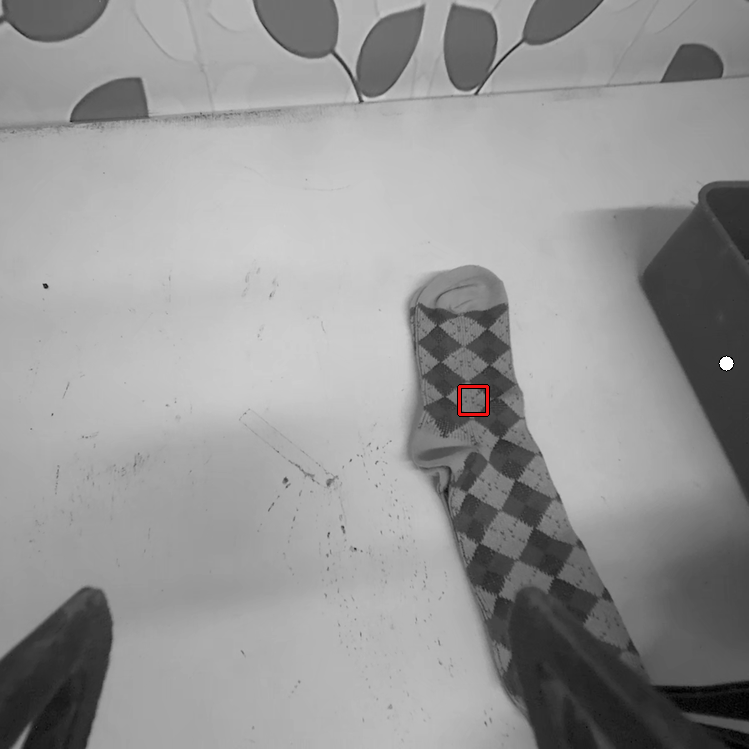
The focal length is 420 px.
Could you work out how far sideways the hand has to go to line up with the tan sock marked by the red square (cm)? 12.9 cm right
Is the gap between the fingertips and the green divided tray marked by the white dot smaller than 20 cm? no
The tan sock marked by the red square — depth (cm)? 32.5 cm
